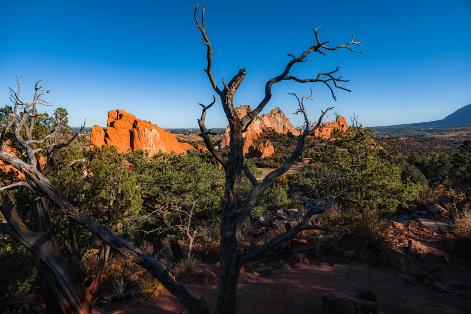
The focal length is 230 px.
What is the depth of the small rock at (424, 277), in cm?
515.6
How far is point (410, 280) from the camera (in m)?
5.129
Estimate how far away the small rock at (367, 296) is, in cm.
434.4
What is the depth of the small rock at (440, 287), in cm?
472.7
